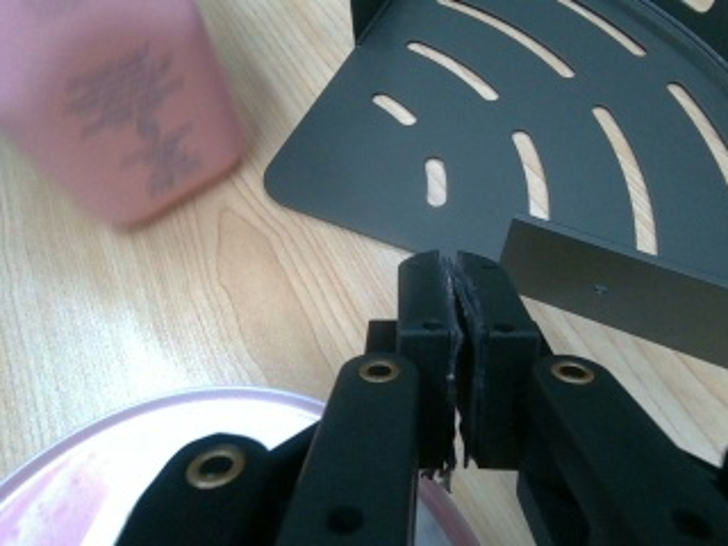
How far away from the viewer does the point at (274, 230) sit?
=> Roughly 7.5 inches from the viewpoint.
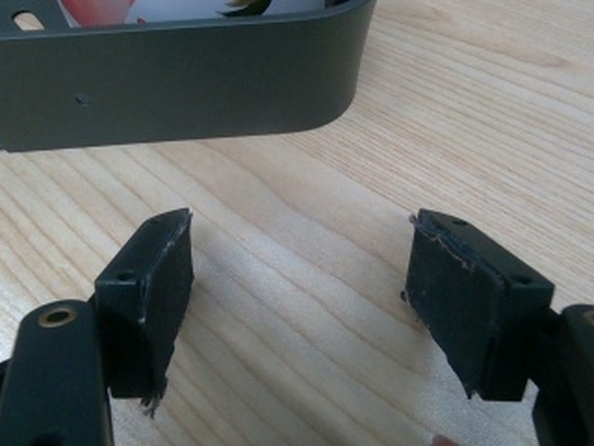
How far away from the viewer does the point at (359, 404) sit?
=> Roughly 3.8 inches from the viewpoint.
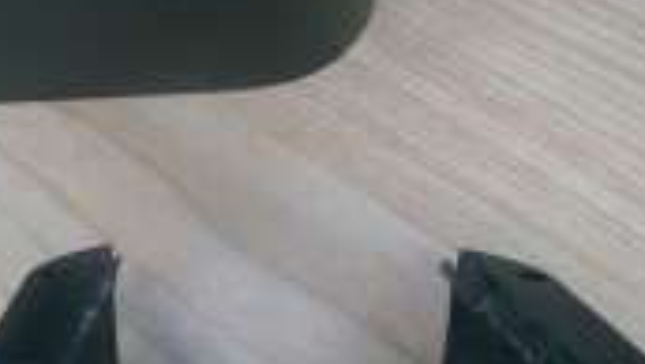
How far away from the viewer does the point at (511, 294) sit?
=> Roughly 3.3 inches from the viewpoint.
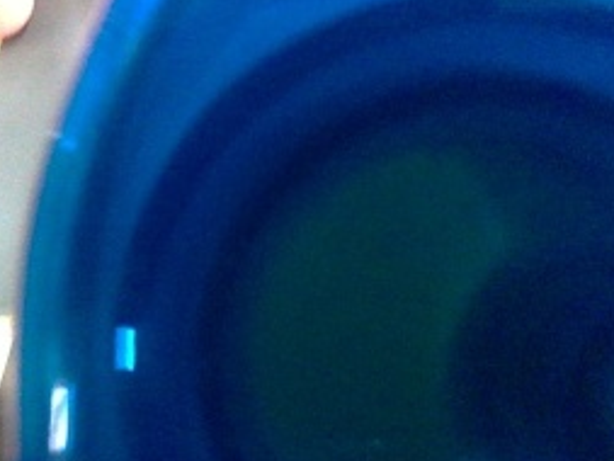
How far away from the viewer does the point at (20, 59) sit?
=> Roughly 7.3 inches from the viewpoint.
